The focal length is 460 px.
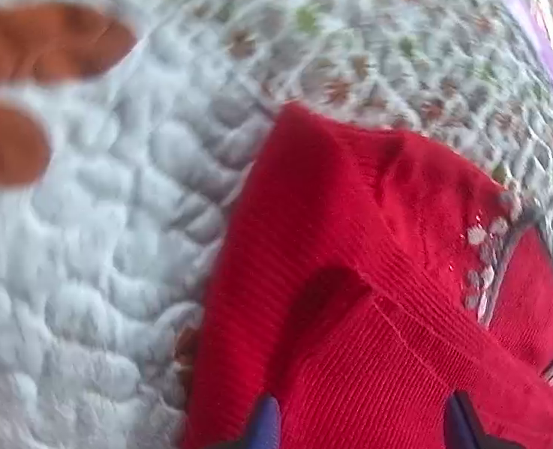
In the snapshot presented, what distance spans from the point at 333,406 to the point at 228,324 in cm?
6.4

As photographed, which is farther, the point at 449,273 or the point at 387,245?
the point at 449,273

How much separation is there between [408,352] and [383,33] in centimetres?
15.4

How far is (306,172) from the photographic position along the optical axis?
6.80 inches

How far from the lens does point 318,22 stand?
180 mm

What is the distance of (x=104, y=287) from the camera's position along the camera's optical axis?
0.476ft

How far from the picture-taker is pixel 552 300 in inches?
11.75

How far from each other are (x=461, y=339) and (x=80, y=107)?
21.7 cm

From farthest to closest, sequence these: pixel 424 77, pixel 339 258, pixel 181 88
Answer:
1. pixel 424 77
2. pixel 339 258
3. pixel 181 88

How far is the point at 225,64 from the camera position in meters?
0.164

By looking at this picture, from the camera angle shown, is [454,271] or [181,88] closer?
[181,88]

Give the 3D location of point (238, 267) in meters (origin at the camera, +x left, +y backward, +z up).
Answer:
(0.014, -0.168, -0.015)

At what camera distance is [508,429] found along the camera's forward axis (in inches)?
11.00

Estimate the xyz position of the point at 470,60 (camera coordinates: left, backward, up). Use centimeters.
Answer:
(-10.2, -22.6, 9.4)

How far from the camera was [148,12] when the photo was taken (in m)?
0.143

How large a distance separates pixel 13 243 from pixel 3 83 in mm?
48

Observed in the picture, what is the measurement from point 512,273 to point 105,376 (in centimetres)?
24.0

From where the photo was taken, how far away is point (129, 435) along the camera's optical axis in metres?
0.147

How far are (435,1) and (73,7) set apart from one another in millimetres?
173

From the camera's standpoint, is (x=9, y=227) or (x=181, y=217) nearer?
(x=9, y=227)

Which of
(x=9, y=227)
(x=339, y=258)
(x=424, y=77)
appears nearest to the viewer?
(x=9, y=227)

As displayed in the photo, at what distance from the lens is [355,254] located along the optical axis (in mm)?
191

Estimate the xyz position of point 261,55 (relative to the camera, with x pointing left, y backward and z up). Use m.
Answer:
(0.008, -0.171, 0.066)
